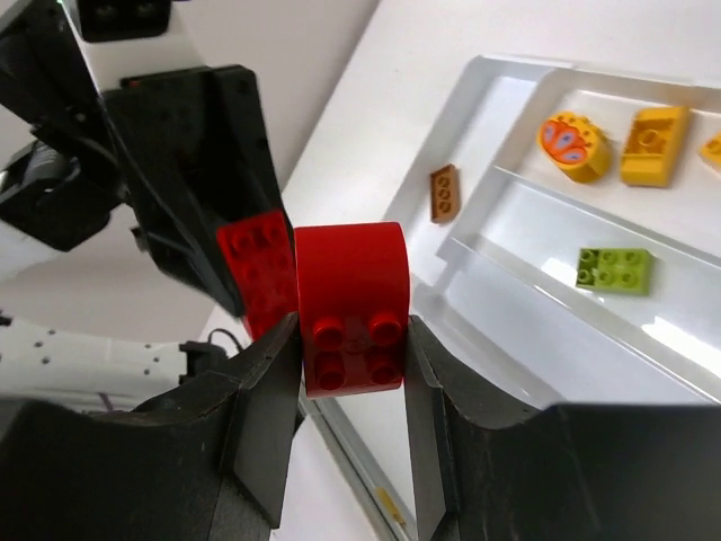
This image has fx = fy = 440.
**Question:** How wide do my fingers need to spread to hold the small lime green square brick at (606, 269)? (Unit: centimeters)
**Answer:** 3.3

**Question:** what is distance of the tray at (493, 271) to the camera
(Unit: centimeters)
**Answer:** 42.6

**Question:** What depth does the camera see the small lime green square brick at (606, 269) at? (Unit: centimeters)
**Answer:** 33.0

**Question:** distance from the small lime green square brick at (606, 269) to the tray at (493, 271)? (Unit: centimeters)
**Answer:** 11.3

